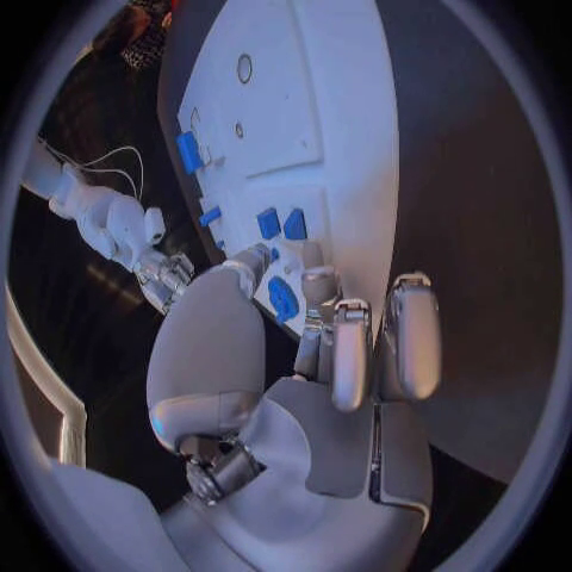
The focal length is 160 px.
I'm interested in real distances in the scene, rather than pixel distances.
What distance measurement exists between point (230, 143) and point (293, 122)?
10.0 centimetres

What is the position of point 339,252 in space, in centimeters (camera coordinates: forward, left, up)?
(12.8, -4.2, 2.2)

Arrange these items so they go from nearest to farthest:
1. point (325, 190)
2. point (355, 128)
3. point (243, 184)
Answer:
point (355, 128)
point (325, 190)
point (243, 184)

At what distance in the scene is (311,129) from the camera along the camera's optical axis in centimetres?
8.7

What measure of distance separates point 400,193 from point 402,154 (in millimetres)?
18

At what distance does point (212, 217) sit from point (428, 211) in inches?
10.96

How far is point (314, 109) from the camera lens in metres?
0.079

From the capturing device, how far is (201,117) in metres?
0.154

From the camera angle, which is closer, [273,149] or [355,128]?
[355,128]

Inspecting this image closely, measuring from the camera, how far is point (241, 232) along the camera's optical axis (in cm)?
24.4

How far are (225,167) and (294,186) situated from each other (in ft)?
0.428

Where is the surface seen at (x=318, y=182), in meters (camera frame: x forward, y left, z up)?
(0.109, -0.023, 0.060)

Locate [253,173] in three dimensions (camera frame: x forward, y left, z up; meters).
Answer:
(0.149, 0.035, 0.092)

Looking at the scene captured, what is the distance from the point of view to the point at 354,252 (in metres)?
0.117

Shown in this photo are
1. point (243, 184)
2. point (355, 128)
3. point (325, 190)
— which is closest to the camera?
point (355, 128)

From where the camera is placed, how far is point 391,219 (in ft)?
0.279

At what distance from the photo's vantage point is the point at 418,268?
0.280 ft

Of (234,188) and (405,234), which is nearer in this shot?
(405,234)

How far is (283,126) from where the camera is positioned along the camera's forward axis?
0.098 meters

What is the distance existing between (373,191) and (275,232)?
0.316 feet

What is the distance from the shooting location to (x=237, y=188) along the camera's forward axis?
19.3 centimetres

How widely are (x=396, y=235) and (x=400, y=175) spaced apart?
3.0 centimetres

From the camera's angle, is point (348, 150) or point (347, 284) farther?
point (347, 284)
